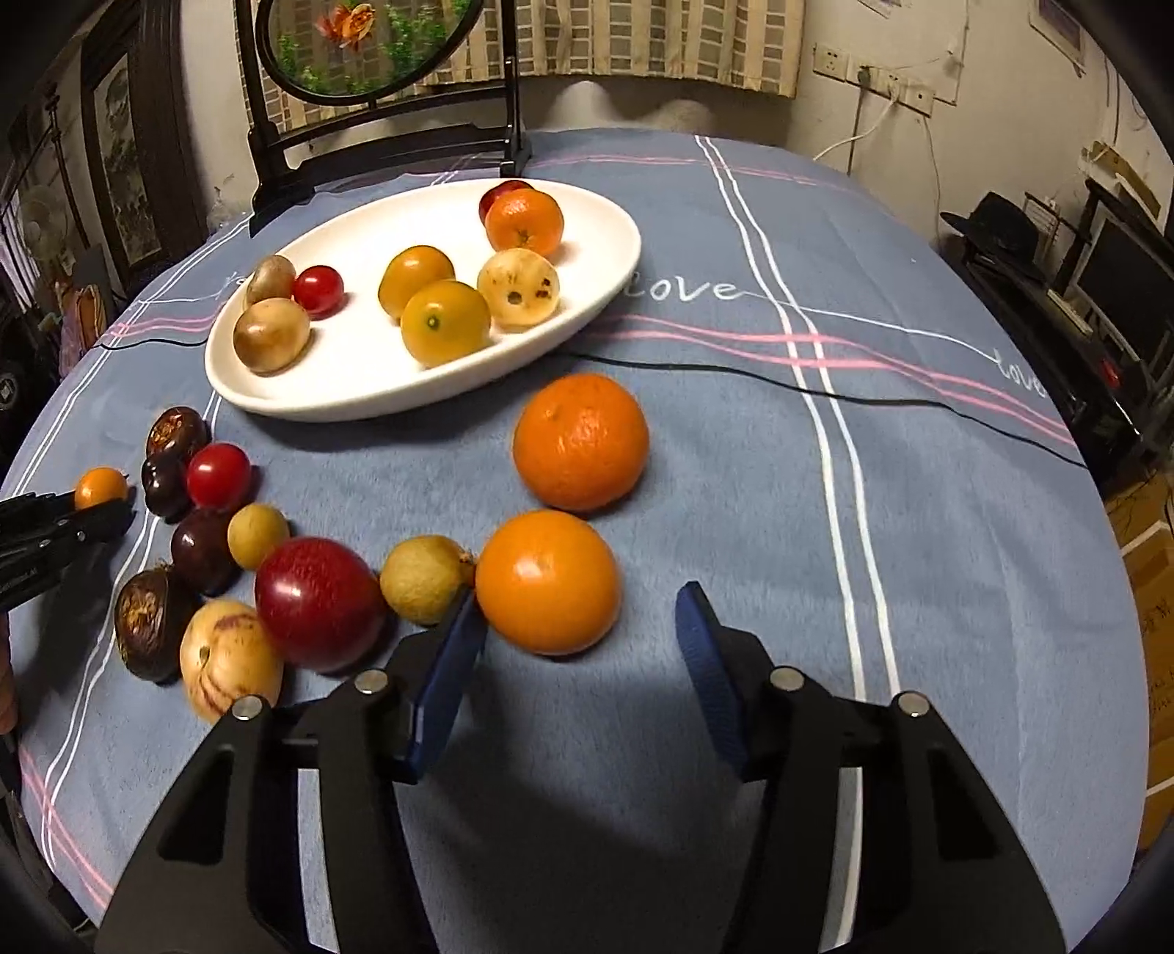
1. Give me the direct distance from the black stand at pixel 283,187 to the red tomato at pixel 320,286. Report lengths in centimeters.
42.6 cm
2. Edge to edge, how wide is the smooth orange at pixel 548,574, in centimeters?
3.6 cm
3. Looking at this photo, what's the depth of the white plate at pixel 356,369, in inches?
7.7 in
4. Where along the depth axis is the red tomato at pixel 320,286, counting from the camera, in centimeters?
21.2 cm
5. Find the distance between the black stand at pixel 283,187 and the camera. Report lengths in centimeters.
41.2 cm
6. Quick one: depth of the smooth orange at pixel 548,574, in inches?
4.1 in
